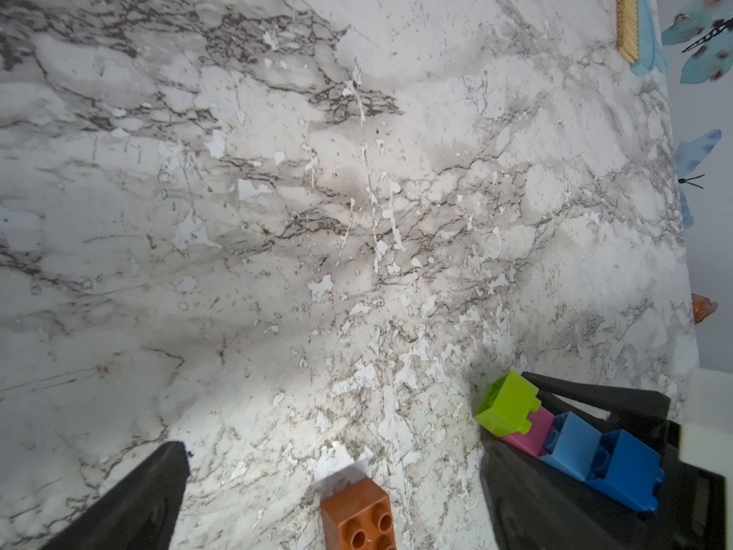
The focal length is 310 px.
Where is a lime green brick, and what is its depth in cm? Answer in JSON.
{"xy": [512, 399], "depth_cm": 19.6}
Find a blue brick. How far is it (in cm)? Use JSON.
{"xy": [573, 438], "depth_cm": 18.3}
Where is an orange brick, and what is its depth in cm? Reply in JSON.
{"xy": [357, 512], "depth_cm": 15.2}
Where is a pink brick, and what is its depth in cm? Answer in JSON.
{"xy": [531, 443], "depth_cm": 19.3}
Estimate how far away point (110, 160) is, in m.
0.127
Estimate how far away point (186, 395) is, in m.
0.135
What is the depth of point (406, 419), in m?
0.193
